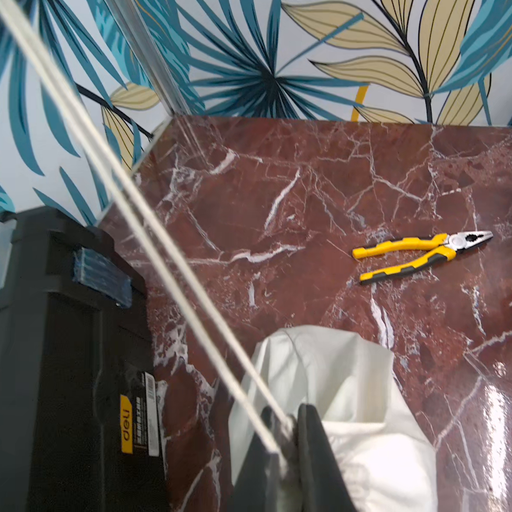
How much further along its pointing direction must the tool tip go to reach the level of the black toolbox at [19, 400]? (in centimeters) 7.7 cm
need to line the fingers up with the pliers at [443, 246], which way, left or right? right
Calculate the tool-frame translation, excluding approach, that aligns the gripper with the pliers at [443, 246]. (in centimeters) 20.2 cm right / 7.0 cm down
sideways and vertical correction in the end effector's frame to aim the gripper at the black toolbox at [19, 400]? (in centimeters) 19.3 cm left / 9.2 cm down
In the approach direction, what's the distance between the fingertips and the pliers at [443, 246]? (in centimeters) 27.4 cm
